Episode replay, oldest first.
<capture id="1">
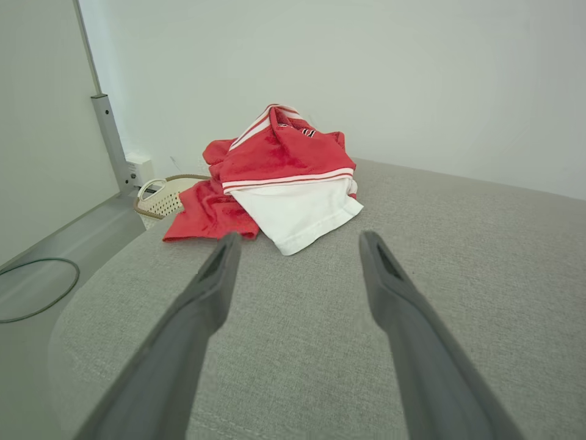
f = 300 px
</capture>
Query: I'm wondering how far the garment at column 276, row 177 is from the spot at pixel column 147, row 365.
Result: ~318 millimeters
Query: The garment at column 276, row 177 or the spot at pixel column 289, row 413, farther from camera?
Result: the garment at column 276, row 177
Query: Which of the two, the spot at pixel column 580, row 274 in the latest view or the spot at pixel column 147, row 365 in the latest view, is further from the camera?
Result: the spot at pixel column 580, row 274 in the latest view
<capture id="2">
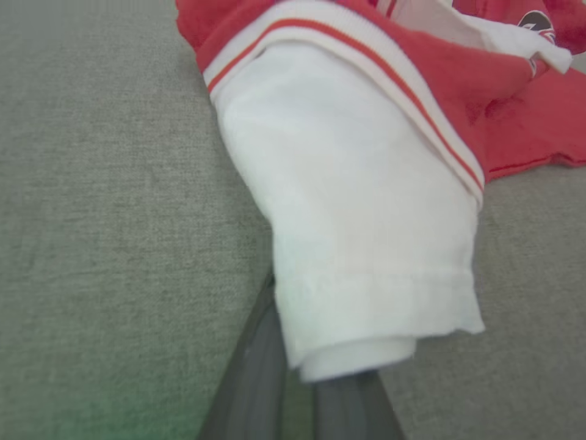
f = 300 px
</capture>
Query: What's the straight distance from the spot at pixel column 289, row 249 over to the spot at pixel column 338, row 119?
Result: ~41 millimeters
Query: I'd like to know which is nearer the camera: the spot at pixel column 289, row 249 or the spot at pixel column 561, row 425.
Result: the spot at pixel column 289, row 249
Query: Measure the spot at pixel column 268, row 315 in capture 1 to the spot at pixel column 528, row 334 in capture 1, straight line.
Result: ~208 millimeters
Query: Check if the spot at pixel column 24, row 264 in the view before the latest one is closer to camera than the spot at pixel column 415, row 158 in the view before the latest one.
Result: no
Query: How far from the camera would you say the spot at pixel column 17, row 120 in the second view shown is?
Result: ~114 millimeters
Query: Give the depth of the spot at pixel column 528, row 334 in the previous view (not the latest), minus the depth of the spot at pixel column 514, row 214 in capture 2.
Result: 99 millimeters
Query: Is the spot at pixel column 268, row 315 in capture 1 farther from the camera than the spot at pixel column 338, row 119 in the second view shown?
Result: yes
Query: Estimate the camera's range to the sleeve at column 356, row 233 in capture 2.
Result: ~71 millimeters
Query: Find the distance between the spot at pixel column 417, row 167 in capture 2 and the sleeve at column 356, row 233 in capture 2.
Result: ~36 millimeters
